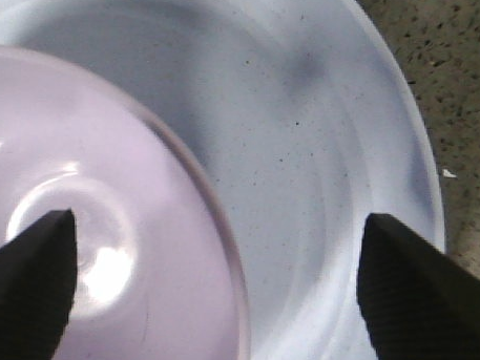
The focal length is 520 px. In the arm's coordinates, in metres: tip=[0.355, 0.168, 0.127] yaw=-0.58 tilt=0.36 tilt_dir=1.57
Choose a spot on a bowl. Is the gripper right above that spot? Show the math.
Bowl: at (4, 135)
Going straight down, the gripper lands at: (223, 250)
Error right in the image ≈ -0.080 m
Error up in the image ≈ 0.020 m
Image right, in the arm's axes = (cos(yaw), sin(yaw)) = (cos(-0.58), sin(-0.58)) = (0.836, -0.548)
Image up, in the arm's axes = (-sin(yaw), cos(yaw)) = (0.548, 0.836)
Move = error right · image right + error up · image up = -0.080 · (0.836, -0.548) + 0.020 · (0.548, 0.836) = (-0.056, 0.061) m
New position = tip + move = (0.355, 0.168) + (-0.056, 0.061) = (0.299, 0.229) m
Distance to move = √((-0.056)² + 0.061²) = 0.083 m
Lined up (within 0.02 m)? 0.083 ≥ 0.02, so no
